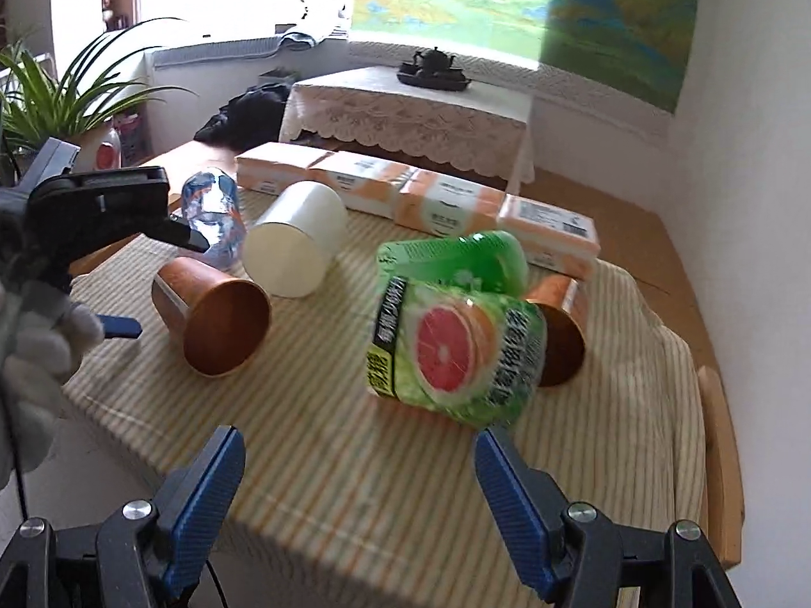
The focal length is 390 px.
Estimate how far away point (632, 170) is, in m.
1.320
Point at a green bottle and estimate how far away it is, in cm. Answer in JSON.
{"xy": [458, 259], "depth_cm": 29.8}
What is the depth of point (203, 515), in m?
0.082
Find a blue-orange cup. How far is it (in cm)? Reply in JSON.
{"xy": [212, 214], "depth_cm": 32.3}
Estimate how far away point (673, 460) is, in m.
0.244
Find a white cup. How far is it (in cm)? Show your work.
Position in the image: (296, 243)
Opposite edges: (266, 211), (330, 267)
Size in pixels = √((330 − 266)² + (267 − 211)²) = 85 px
True size ≈ 7.0 cm
Distance from the camera = focal length × true size ÷ size in pixels = 390 × 7.0 ÷ 85 = 32.1 cm
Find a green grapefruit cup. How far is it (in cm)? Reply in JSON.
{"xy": [455, 352], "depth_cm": 20.9}
